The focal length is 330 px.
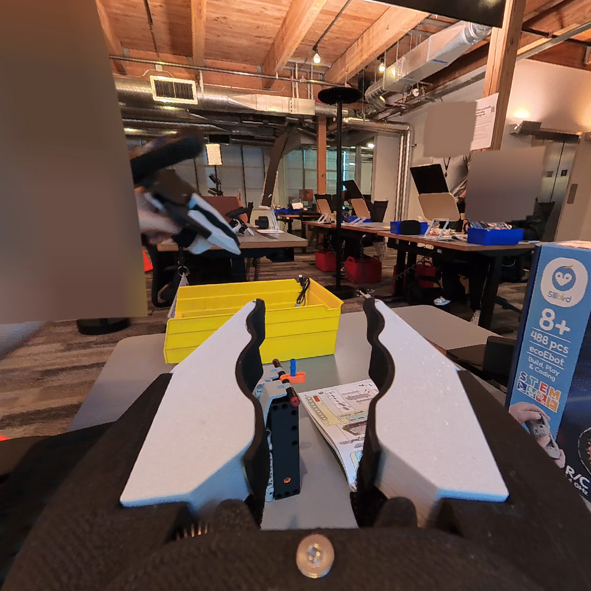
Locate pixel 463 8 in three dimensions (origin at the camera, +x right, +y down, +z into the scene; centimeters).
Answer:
(138.3, -228.4, 279.2)

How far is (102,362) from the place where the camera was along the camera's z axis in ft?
7.175

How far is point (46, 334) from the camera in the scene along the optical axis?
106.69 inches

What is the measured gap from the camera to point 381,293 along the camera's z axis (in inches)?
145.15

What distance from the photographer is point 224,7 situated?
4.940 meters

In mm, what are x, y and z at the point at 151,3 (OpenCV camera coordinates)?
(-1835, -3775, 4907)

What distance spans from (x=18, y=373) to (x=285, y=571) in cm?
265.7

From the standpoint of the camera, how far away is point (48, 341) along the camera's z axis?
8.355 feet

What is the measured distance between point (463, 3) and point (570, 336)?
3605 mm

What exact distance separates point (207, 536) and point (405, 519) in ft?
0.110

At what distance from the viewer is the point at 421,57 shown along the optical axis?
4.451m

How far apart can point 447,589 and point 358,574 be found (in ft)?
0.041

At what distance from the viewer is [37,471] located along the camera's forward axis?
0.316 m

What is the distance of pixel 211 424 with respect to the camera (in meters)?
0.076

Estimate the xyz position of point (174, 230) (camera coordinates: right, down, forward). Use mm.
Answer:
(-167, -88, 494)

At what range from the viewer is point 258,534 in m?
0.050
